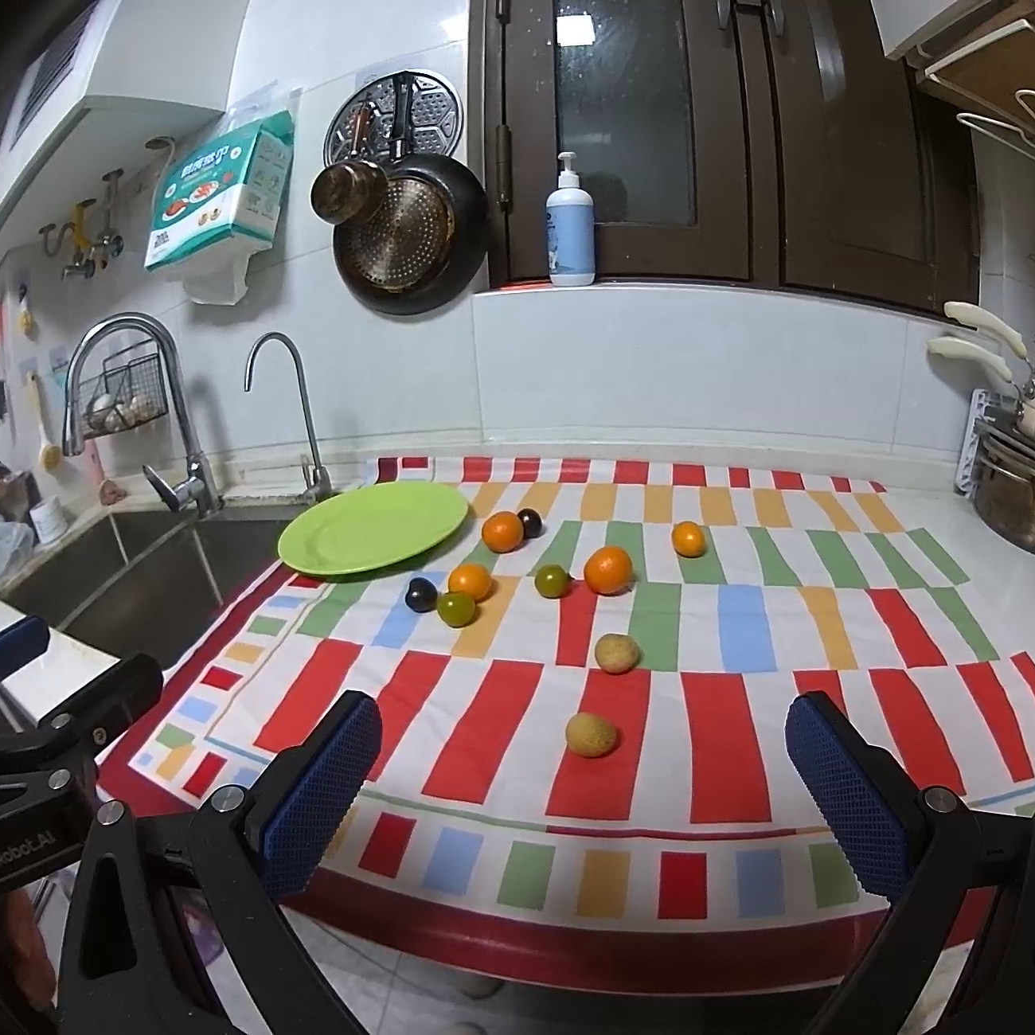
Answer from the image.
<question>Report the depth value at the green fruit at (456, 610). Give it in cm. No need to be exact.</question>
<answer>37</answer>
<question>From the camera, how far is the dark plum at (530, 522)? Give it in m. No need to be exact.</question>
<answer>0.49</answer>
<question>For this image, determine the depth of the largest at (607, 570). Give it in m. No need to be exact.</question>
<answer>0.39</answer>
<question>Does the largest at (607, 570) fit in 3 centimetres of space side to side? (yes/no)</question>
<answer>no</answer>
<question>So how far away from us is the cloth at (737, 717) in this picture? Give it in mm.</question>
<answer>283</answer>
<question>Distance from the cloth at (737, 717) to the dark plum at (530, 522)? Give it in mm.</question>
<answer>287</answer>
